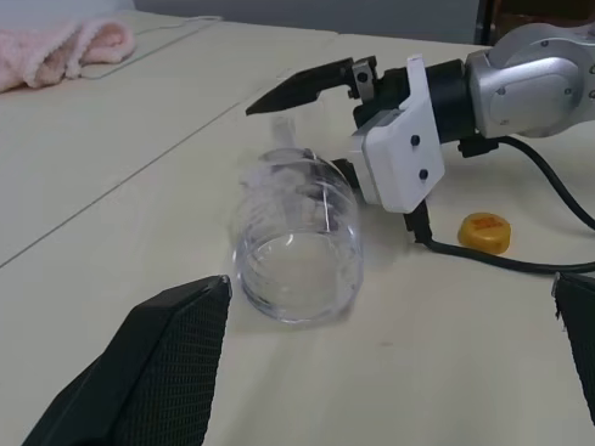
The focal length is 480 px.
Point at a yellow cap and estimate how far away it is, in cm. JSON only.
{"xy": [484, 231], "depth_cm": 28.6}
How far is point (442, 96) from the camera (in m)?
0.262
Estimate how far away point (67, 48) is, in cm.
55.3
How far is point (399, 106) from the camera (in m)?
0.243
